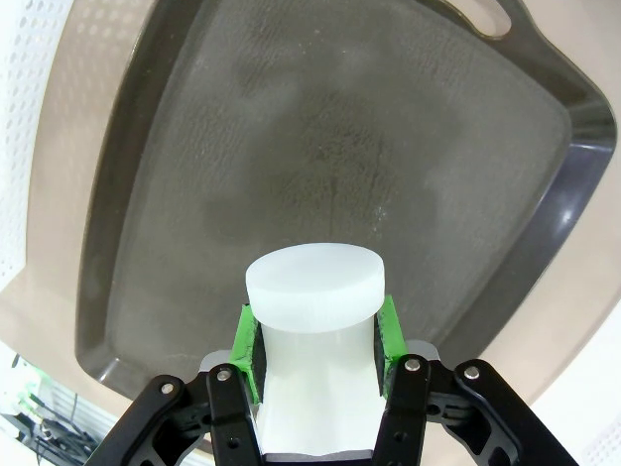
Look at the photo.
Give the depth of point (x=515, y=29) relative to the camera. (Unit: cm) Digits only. 15.2
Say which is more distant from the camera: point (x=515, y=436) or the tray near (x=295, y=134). tray near (x=295, y=134)
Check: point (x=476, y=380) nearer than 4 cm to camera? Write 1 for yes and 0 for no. 0
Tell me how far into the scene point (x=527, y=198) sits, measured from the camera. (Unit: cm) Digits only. 20.5
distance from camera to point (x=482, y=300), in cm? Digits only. 23.4
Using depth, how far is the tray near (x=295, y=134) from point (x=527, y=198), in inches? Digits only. 6.0
